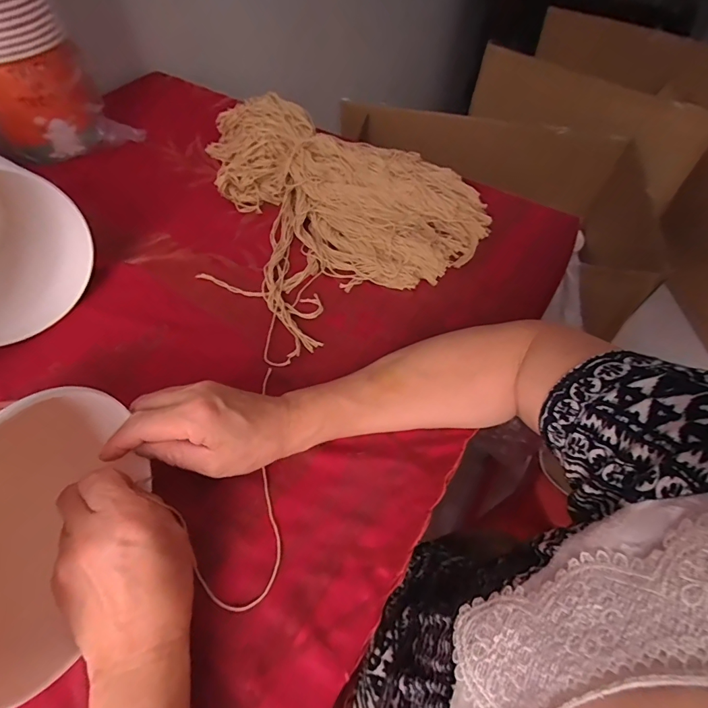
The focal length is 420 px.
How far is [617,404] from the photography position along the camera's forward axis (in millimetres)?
252

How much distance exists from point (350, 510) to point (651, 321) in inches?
63.95

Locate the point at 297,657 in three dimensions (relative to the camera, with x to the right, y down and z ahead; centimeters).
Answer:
(-3.7, 20.0, 27.5)

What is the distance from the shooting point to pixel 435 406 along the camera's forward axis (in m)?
0.34

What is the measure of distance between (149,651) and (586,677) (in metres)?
0.23

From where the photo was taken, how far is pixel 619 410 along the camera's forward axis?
0.826 feet

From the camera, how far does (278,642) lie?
281 mm

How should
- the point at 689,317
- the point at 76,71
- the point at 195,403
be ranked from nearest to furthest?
the point at 195,403 < the point at 76,71 < the point at 689,317

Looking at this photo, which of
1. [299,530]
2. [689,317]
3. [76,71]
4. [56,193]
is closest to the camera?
[299,530]

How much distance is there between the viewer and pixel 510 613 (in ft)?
0.82

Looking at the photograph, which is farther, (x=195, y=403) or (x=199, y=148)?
(x=199, y=148)

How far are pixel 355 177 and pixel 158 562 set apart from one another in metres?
0.46

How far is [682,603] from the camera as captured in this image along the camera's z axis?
0.18 m

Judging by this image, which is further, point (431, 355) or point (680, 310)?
point (680, 310)

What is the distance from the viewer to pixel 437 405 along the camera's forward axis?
338 millimetres

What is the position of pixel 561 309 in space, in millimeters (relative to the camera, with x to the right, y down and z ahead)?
(343, -74, 691)

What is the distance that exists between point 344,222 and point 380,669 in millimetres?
501

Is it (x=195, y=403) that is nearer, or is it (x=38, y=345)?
(x=195, y=403)

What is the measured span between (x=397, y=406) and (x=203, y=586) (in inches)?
7.55

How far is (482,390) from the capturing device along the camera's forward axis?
338 millimetres

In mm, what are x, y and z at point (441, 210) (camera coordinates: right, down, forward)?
(109, -177, 516)

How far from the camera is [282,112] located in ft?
1.82

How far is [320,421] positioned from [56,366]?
0.28 m
